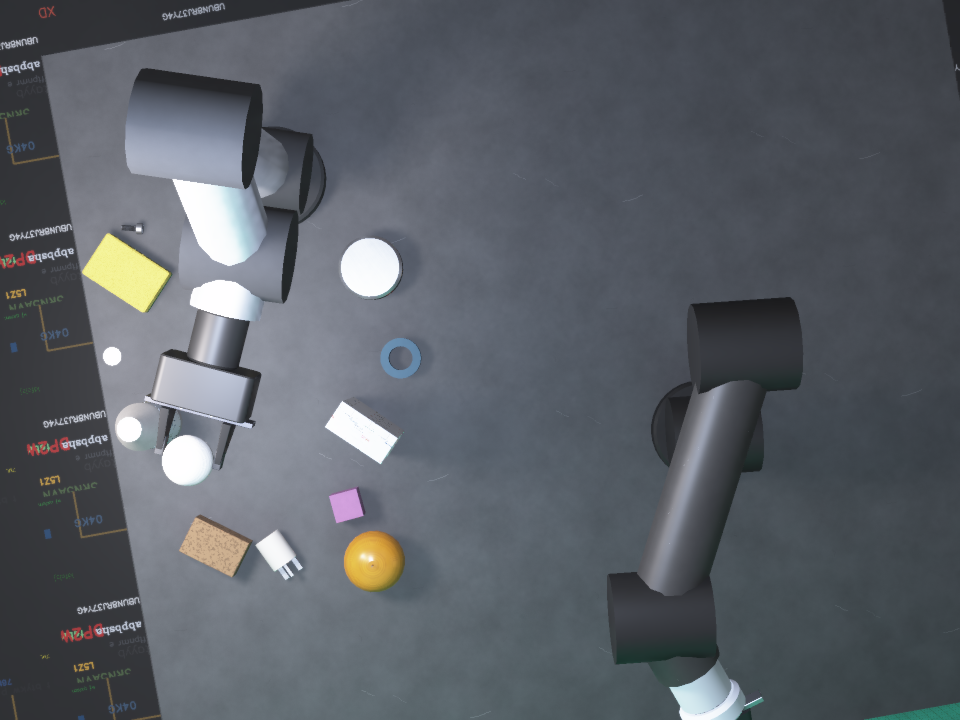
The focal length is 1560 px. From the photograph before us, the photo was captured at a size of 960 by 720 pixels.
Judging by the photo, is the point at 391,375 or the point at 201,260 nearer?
the point at 201,260

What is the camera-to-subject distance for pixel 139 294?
2.079m

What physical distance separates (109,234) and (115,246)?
18mm

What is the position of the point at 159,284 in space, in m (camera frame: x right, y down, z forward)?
(-0.426, -0.100, 2.079)

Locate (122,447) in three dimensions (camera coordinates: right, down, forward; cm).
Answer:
(-48.2, 11.8, 210.7)

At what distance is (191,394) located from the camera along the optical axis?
170.1 cm

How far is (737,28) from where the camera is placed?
2104mm

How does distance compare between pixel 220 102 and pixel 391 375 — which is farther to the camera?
pixel 391 375

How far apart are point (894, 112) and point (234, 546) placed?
1058 millimetres

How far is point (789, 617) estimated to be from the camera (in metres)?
2.109

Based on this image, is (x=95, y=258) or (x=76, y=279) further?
(x=76, y=279)

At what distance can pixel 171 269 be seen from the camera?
6.909ft

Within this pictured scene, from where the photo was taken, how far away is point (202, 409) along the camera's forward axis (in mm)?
1702

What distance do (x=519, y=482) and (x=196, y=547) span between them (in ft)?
1.440

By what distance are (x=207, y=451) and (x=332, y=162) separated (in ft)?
1.761

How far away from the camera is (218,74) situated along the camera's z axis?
82.83 inches

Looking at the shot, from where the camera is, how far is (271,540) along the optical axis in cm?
207.6
